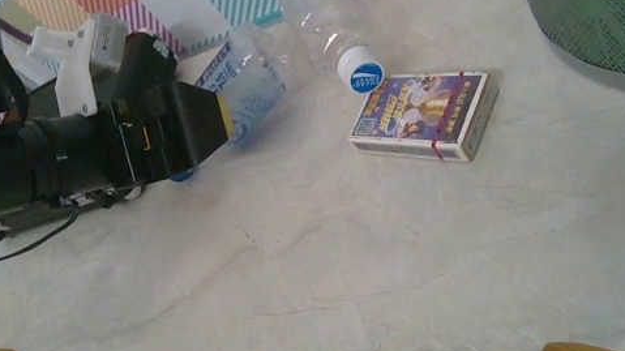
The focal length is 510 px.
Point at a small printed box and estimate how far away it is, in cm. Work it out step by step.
Pixel: (424, 115)
Opposite edges: (363, 104), (488, 118)
Span in the image = √((488 - 363)² + (118 - 104)²) = 126 px
Physical span ≈ 8.9 cm
Depth = focal length · physical span / span in the image = 510 · 8.9 / 126 = 36.0 cm
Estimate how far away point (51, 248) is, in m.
0.596
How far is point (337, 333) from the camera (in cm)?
31.9
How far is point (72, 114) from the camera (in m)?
0.369
